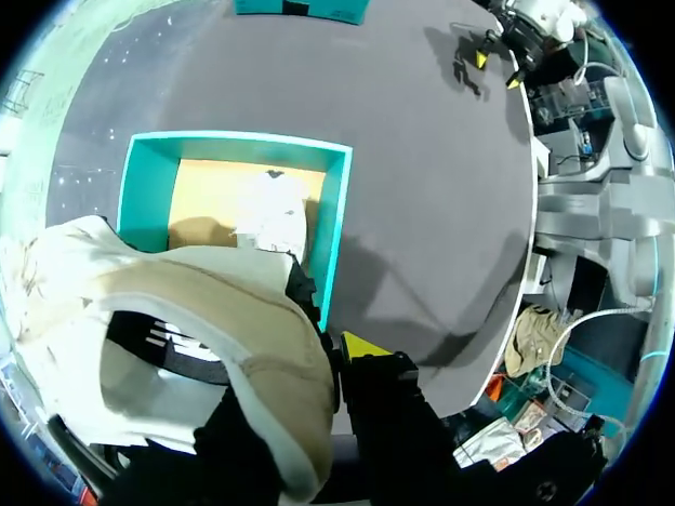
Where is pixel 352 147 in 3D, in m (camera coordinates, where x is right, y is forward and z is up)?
(0.027, 0.378, 0.188)

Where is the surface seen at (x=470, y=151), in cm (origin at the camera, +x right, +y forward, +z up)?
(30.8, 42.8, 23.2)

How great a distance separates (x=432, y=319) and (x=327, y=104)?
49.3 centimetres

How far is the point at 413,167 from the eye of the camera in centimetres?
40.6

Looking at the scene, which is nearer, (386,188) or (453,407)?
(386,188)

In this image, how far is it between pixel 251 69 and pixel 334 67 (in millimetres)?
164

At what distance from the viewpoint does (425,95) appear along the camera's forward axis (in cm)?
38.8

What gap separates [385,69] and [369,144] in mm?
196

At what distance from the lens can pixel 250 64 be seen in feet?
1.016

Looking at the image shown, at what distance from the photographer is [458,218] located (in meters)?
0.444

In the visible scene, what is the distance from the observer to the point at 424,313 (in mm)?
461

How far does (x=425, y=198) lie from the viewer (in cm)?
42.1

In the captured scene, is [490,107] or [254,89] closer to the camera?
[254,89]

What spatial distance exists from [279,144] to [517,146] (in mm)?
665

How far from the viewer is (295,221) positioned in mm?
320

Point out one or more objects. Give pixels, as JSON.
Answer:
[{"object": "shoe", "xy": [201, 317]}]

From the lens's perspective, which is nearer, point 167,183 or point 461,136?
point 167,183

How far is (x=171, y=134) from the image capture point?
0.199m
